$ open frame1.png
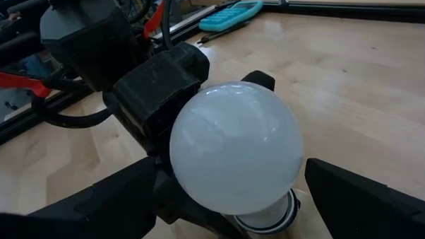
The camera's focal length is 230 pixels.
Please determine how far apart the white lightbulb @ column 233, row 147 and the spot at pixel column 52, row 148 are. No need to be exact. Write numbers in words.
four hundred sixty-three millimetres
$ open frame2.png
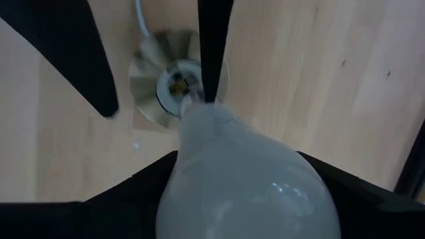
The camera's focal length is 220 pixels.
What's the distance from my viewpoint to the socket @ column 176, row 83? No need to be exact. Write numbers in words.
two hundred twenty millimetres
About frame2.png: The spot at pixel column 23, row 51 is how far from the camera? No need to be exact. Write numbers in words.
one hundred eighty-nine millimetres
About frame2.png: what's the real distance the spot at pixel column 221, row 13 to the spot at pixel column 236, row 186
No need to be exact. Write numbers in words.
sixty-six millimetres
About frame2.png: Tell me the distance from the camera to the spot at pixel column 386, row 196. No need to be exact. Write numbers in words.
sixty-two millimetres
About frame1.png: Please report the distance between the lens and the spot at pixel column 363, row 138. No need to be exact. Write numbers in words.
two hundred forty-four millimetres
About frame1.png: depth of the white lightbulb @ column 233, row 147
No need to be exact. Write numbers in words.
eighty-seven millimetres
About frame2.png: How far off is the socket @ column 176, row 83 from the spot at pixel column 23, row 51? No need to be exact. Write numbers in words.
one hundred thirty-six millimetres
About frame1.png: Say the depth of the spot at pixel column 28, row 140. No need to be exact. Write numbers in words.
four hundred eighty-three millimetres
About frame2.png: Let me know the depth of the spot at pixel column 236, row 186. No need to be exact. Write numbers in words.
fifty-six millimetres
